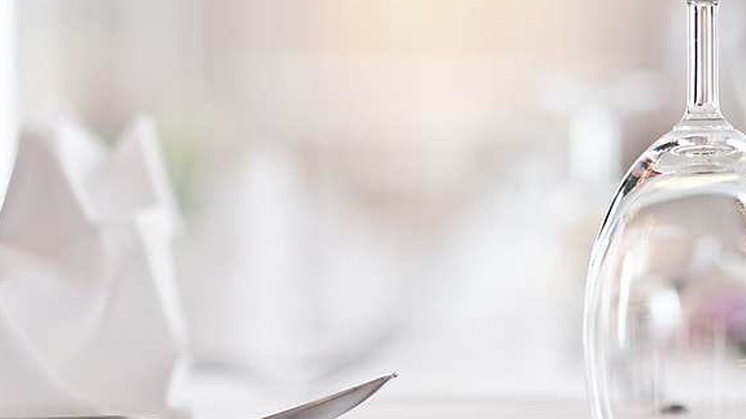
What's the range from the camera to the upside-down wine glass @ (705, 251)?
About 29 inches
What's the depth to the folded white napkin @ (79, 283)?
About 32 inches
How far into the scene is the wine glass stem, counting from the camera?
About 29 inches
